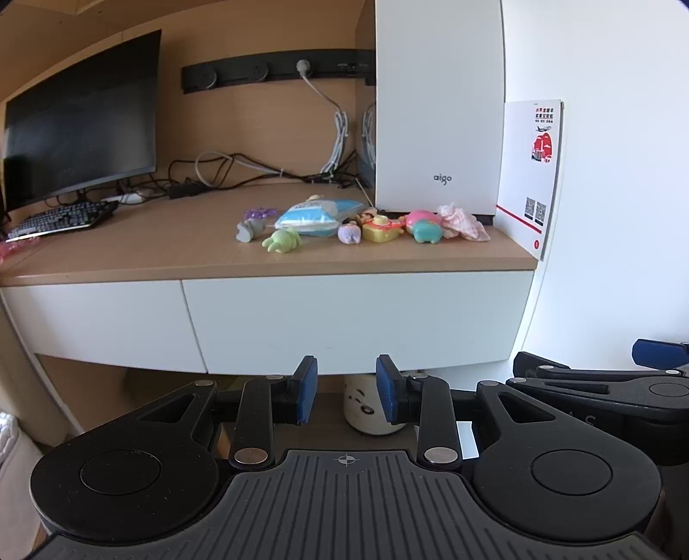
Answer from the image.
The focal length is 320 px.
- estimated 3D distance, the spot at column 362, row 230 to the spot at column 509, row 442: 0.426 metres.
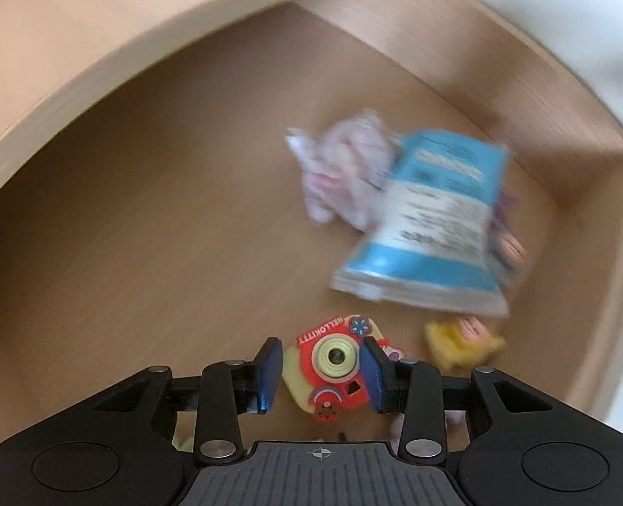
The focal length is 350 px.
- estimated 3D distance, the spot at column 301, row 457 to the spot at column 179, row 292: 0.143 metres.
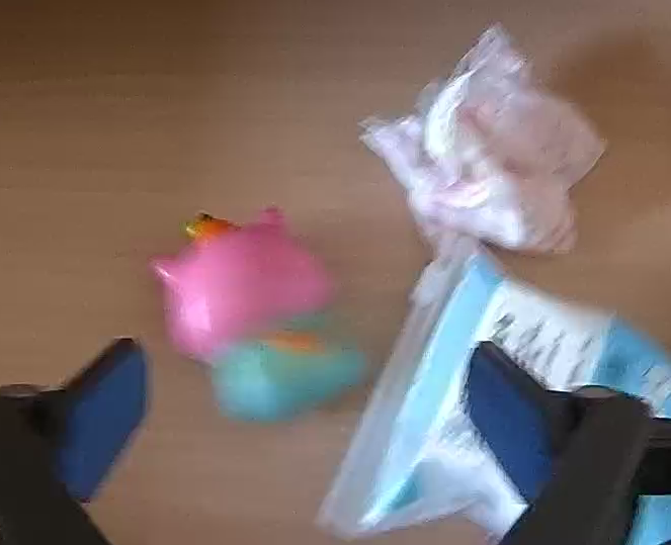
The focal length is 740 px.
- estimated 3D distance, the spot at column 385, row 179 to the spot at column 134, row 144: 0.106 metres.
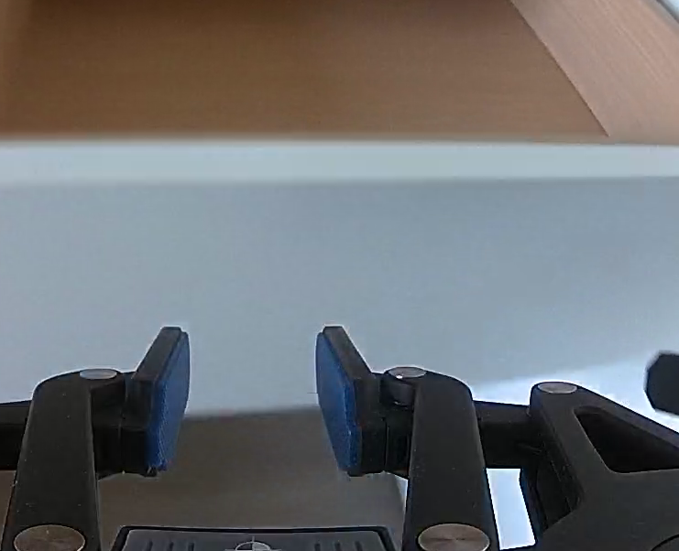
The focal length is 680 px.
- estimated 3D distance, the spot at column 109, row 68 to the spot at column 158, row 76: 0.032 metres.
